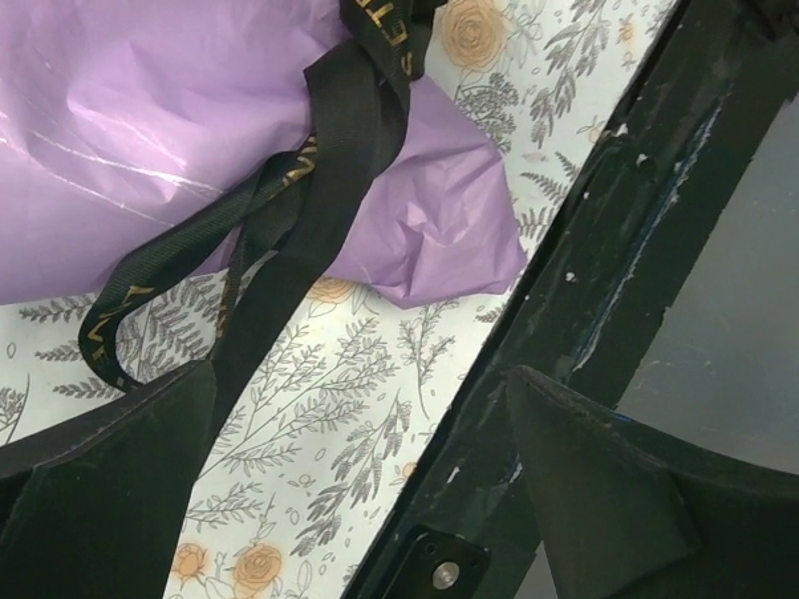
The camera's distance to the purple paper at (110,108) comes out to 141 millimetres.
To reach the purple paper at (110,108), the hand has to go left.
